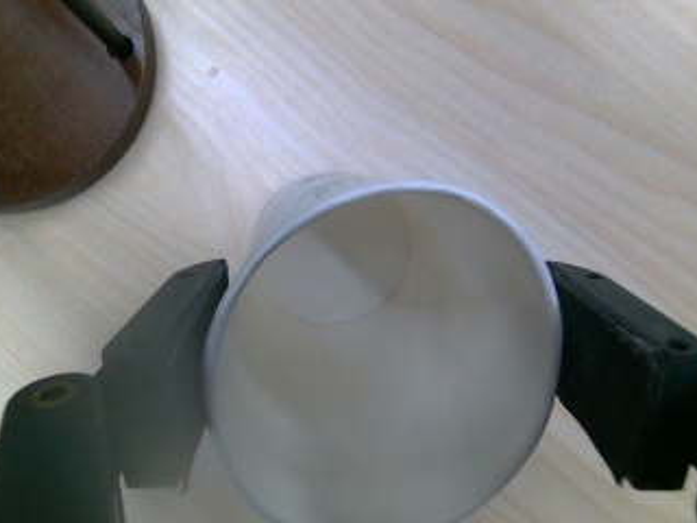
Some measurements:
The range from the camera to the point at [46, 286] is 6.4 inches.
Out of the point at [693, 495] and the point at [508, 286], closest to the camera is the point at [508, 286].
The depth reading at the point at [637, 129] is 6.9 inches.
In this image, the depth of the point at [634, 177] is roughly 6.9 inches.
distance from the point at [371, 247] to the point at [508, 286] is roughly 3.1 inches
